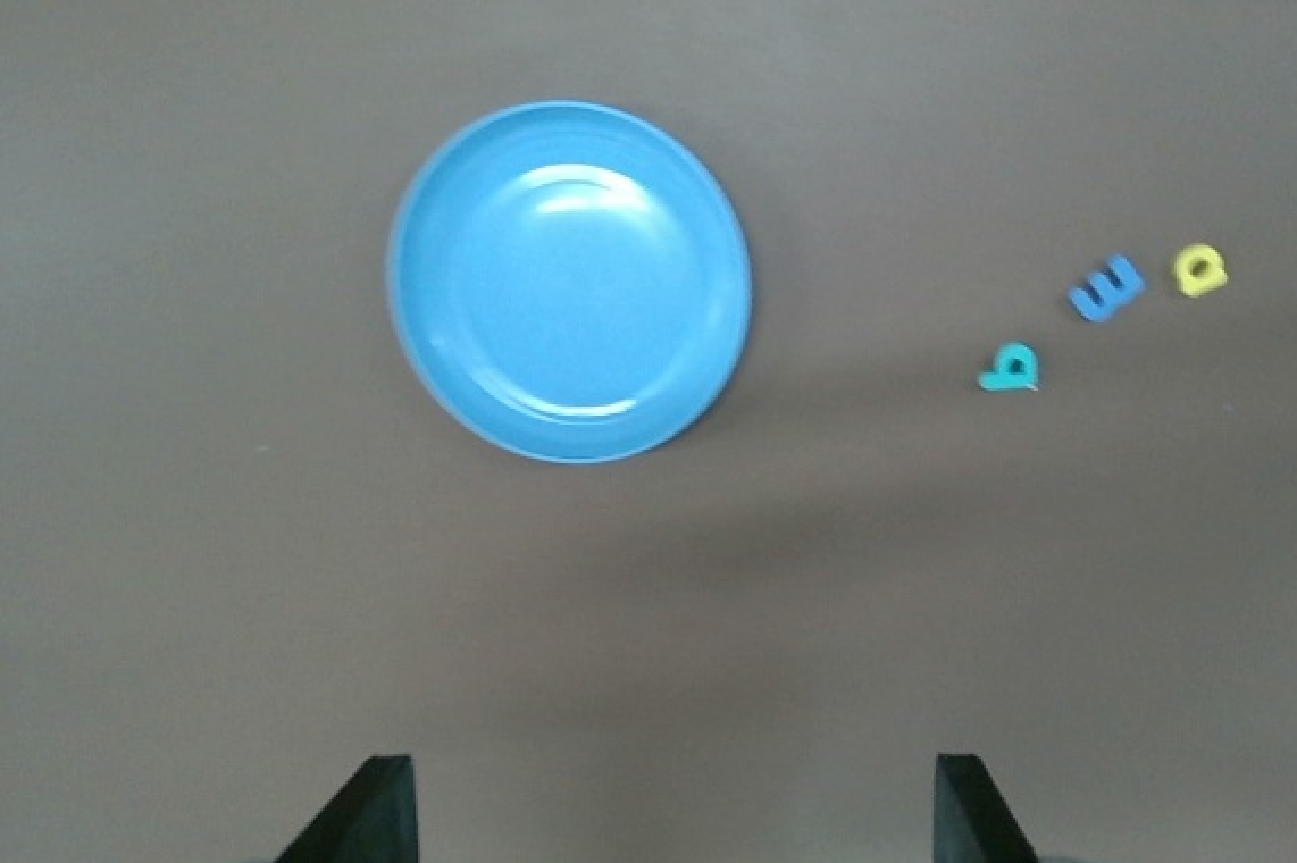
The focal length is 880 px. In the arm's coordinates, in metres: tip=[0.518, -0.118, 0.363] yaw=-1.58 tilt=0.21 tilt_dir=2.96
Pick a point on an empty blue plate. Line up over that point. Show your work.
Empty blue plate: pixel (571, 280)
Spot straight below the gripper: (738, 365)
Offset right in the picture ~ -0.093 m
Offset up in the picture ~ 0.051 m
Picture right, in the arm's axes = (cos(yaw), sin(yaw)) = (cos(-1.58), sin(-1.58)) = (-0.009, -1.000)
Picture up, in the arm's axes = (-sin(yaw), cos(yaw)) = (1.000, -0.009)
Move = offset right * picture right + offset up * picture up = -0.093 * (-0.009, -1.000) + 0.051 * (1.000, -0.009) = (0.052, 0.093) m
Target = tip + move = (0.518, -0.118) + (0.052, 0.093) = (0.570, -0.025) m
Distance to move = sqrt(0.052**2 + 0.093**2) = 0.107 m
Lined up before the move (within 0.02 m)? 0.107 >= 0.02, so no
